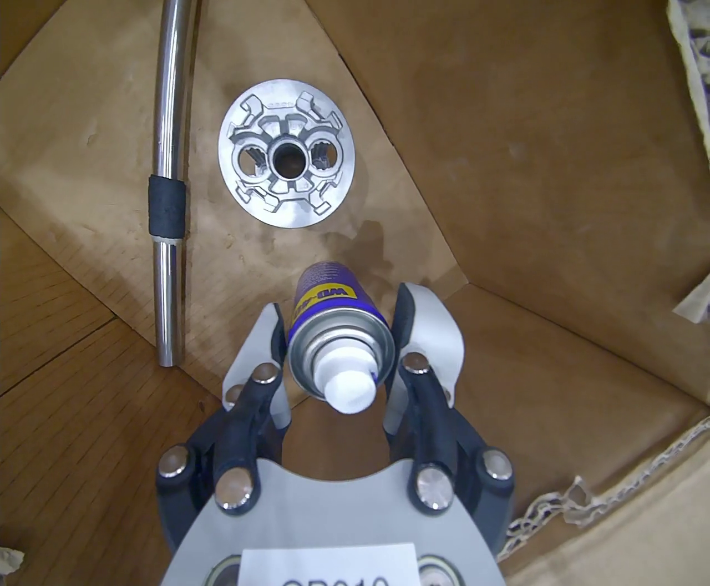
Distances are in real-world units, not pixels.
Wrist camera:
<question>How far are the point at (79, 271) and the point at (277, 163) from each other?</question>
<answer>149 mm</answer>
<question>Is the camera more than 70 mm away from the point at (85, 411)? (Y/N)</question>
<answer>Y</answer>
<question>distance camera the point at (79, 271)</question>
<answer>175 mm</answer>
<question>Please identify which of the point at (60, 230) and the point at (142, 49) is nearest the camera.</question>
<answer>The point at (142, 49)</answer>
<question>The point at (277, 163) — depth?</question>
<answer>155 mm</answer>
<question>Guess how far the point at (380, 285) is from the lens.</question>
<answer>203 mm</answer>
